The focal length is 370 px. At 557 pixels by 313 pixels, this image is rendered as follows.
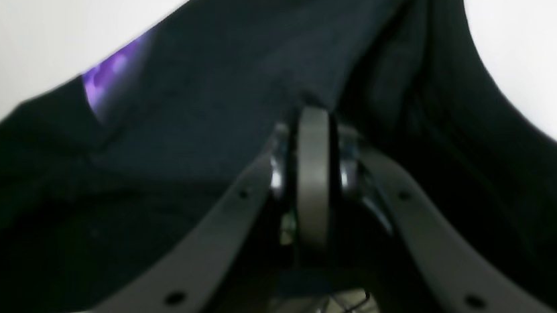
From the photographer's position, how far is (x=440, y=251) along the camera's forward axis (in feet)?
0.210

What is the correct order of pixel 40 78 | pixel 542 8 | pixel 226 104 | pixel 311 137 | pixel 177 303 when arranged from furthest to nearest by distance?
1. pixel 40 78
2. pixel 226 104
3. pixel 542 8
4. pixel 311 137
5. pixel 177 303

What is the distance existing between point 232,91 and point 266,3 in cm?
5.6

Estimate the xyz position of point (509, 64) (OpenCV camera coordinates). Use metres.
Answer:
(0.113, -0.045, 0.169)

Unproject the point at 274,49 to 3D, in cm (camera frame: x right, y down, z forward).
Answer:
(-0.1, -6.3, 22.2)

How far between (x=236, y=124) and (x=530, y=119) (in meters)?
0.155

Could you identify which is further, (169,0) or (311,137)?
(169,0)

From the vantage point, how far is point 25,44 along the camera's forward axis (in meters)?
0.338

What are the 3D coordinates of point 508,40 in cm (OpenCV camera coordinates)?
(11.3, -5.7, 16.9)

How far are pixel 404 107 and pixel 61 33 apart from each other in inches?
10.80

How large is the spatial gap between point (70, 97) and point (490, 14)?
29.8 centimetres

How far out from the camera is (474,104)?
0.563 feet

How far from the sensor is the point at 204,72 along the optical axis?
0.239 m

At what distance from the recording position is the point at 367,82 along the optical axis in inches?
7.59

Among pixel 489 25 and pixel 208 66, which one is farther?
pixel 208 66

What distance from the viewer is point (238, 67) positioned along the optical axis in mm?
227

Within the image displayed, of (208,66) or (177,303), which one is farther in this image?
(208,66)

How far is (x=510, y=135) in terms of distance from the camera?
16.6 cm

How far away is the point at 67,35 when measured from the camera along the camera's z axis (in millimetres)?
308

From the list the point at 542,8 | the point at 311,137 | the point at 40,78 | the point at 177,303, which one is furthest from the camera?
the point at 40,78

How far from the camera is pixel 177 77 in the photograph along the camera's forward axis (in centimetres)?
24.9

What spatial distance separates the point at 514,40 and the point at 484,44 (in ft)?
0.045

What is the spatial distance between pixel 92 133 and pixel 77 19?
88 mm
